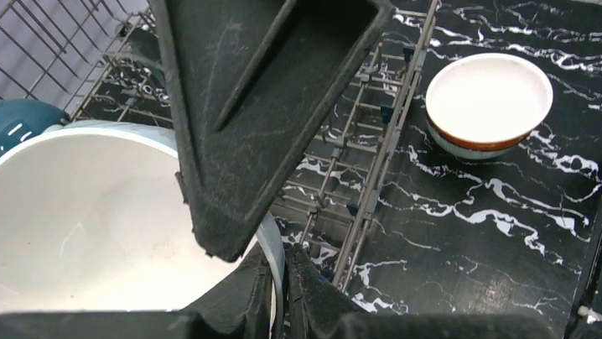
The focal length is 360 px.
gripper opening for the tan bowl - 12 centimeters
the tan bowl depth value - 39 centimeters
